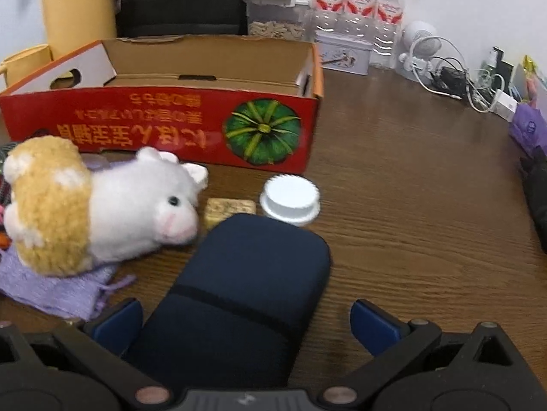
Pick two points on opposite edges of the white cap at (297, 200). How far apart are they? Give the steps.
True size ≈ 4.2 cm
Edges: (263, 189), (320, 208)
Size in pixels = √((320 - 263)² + (208 - 189)²) = 60 px
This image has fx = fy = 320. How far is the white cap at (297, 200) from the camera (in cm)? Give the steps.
Depth = focal length × true size / size in pixels = 320 × 4.2 / 60 = 22.4 cm
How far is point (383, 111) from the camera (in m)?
0.395
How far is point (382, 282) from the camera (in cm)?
18.9
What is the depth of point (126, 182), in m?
0.170
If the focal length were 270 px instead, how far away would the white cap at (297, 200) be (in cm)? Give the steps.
Depth = focal length × true size / size in pixels = 270 × 4.2 / 60 = 18.9 cm
